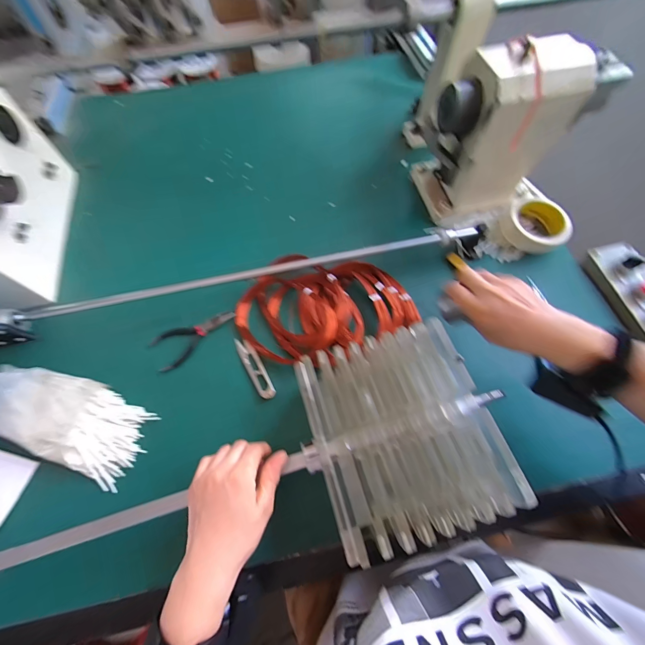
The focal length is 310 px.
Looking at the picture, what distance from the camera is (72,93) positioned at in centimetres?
76.5

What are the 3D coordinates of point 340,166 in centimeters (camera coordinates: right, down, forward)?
(4.1, -36.0, 71.0)

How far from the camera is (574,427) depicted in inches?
14.57

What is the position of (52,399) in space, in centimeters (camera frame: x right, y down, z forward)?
(-35.2, 10.0, 40.1)

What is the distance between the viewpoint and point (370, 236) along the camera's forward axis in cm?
70.7

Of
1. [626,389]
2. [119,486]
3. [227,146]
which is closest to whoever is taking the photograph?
[626,389]

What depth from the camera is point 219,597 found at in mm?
255

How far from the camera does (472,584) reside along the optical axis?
9.66 inches

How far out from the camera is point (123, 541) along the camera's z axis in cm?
44.5

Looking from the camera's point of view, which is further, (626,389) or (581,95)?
(581,95)

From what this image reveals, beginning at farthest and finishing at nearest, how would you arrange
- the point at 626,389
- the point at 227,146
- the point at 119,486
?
the point at 227,146
the point at 119,486
the point at 626,389

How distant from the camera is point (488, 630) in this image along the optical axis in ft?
0.723

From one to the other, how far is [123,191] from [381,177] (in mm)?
608

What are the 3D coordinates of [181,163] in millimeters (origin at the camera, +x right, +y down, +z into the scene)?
(-353, -397, 771)

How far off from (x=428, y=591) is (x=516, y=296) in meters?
0.300

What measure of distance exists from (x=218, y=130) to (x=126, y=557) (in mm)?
884

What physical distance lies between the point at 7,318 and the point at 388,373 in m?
0.529

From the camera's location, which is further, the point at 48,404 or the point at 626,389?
the point at 48,404

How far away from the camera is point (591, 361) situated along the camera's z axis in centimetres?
30.2

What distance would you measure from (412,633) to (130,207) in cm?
90.7

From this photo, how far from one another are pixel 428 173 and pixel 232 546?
2.103ft

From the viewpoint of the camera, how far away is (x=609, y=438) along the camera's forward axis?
34.9 cm
